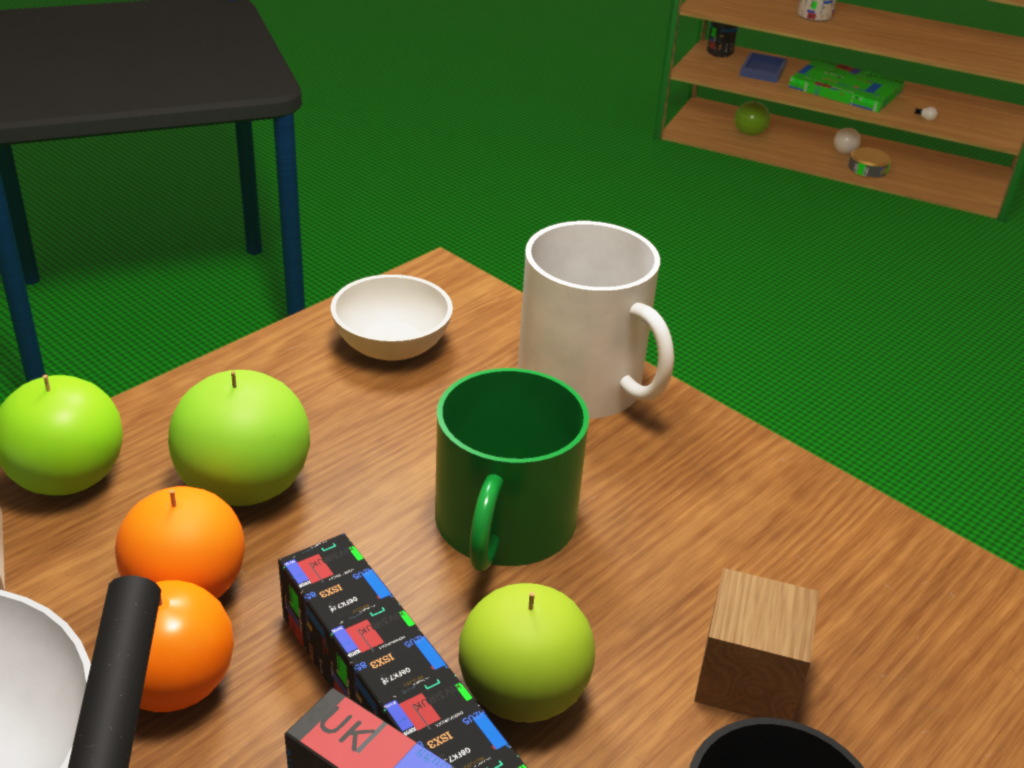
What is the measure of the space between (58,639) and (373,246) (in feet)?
5.377

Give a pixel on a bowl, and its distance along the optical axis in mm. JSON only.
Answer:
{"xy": [391, 315], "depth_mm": 867}

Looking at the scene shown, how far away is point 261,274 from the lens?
6.796 feet

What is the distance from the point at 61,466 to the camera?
2.195 feet

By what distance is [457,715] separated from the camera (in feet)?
1.767

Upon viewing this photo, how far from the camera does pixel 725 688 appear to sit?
23.47 inches

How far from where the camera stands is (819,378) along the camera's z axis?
191.1 cm

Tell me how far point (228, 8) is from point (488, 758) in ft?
5.111

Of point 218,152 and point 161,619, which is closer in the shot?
point 161,619

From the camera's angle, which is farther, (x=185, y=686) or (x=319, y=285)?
(x=319, y=285)

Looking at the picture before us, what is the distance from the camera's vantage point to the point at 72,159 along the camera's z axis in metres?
2.380

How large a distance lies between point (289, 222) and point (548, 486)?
1.122 m

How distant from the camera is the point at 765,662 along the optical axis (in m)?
0.578

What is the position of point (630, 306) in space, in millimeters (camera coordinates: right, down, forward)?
(75, -49, 747)

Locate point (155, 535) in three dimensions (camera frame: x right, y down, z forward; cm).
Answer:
(-18.2, 7.7, 60.3)

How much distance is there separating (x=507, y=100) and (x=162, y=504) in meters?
2.245

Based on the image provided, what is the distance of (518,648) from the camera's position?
557 mm

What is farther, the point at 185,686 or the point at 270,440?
the point at 270,440
